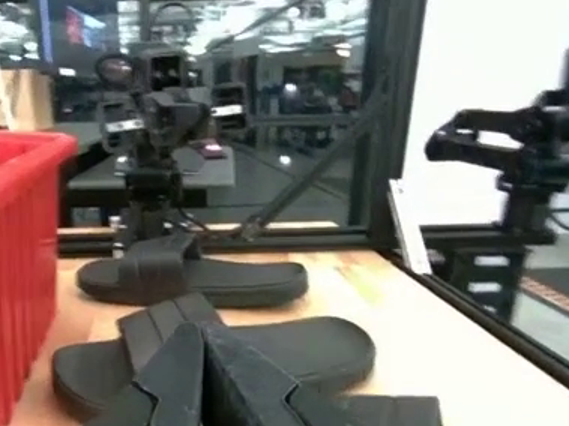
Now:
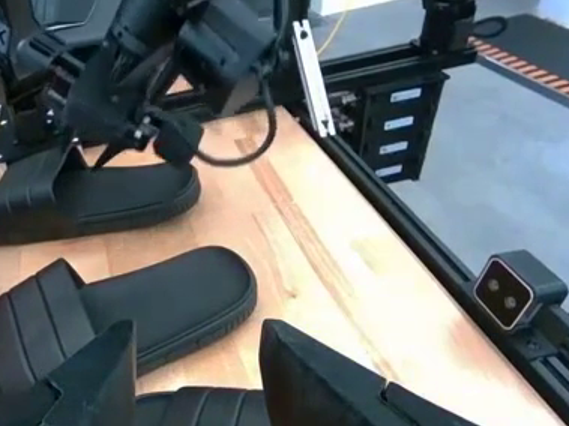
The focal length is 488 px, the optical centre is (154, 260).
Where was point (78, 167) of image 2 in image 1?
[195, 257]
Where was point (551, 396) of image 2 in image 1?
out of view
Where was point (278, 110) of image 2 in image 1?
[372, 252]
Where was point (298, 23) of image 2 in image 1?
[393, 181]
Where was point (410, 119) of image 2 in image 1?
[495, 285]
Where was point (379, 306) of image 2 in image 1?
[503, 393]
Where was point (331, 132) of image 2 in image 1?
[425, 270]
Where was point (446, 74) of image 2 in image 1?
[528, 248]
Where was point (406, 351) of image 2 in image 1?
out of view
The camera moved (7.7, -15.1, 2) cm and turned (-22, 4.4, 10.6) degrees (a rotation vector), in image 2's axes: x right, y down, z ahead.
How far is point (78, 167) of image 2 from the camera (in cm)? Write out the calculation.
In image 1: (195, 257)
Lens distortion: small
With the camera's turn undone = (195, 257) rotated by (22, -4.4, -10.6) degrees = (139, 56)
Disparity in y = 56 - 167 = -111 px
Pixels from centre = 56 - 260 = -204 px
Depth = (focal length * move down - pixels from centre * move ahead) / disparity = (488 * (-15.1) - (-204) * 2) / (-111) = (-7368.8 - (-408)) / (-111) = -6960.8 / (-111) = 62.7 cm
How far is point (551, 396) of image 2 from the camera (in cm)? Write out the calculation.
In image 1: out of view, so can't triangulate
Depth ~ 34.4 cm
